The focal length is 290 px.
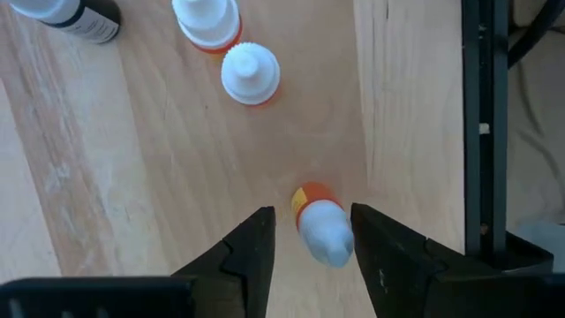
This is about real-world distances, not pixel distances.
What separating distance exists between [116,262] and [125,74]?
8.1cm

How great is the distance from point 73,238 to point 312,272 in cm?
10.7

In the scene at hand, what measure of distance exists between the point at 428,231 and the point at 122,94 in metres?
0.146

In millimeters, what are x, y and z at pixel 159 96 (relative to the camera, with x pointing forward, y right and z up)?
(114, -50, 26)

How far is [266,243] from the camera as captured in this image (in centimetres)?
8.3

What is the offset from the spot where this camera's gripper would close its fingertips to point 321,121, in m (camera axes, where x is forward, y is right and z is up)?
(0.011, 0.005, 0.036)

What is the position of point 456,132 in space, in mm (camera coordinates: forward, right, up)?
(125, 76, 13)

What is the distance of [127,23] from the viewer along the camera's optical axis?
109 millimetres

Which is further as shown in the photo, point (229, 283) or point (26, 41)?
point (26, 41)

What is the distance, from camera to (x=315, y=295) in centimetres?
13.5

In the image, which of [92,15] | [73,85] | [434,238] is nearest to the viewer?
[92,15]

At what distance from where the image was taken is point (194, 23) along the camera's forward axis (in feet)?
0.243

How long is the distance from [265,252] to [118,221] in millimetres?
78

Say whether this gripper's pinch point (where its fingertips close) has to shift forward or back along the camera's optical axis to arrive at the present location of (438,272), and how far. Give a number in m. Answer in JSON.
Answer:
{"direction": "back", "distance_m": 0.051}

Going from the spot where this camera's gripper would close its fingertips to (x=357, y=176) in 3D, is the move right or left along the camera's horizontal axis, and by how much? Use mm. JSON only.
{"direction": "right", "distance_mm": 22}

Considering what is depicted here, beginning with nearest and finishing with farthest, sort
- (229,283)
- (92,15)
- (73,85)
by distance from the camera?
(229,283), (92,15), (73,85)

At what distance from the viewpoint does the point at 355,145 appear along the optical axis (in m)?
0.123

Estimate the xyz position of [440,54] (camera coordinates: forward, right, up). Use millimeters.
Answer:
(118, 65, 45)

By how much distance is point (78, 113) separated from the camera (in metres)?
0.114

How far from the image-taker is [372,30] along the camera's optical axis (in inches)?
4.51

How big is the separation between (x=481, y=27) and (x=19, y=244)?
0.711ft

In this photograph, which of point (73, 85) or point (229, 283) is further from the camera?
point (73, 85)

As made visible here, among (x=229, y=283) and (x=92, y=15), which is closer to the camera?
(x=229, y=283)

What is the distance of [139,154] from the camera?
0.118m

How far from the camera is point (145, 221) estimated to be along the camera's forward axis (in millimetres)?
123

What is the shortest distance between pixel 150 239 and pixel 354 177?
0.307 feet

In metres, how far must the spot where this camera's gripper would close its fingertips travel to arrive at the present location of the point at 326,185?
0.020
